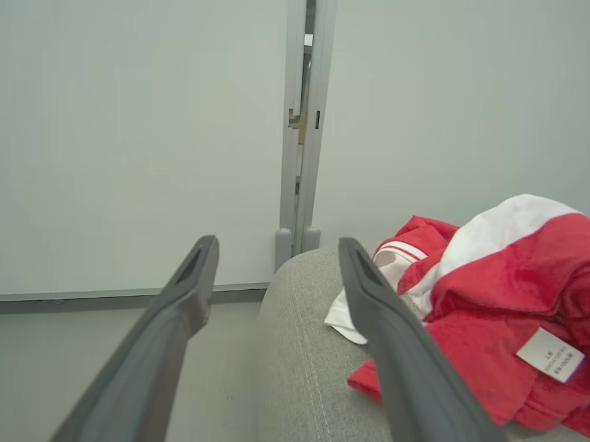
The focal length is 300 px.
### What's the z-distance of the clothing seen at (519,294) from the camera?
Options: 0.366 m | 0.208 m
0.208 m

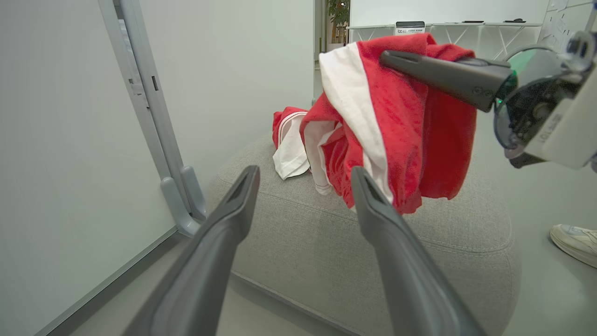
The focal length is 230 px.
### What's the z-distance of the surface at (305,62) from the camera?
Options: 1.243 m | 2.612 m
1.243 m

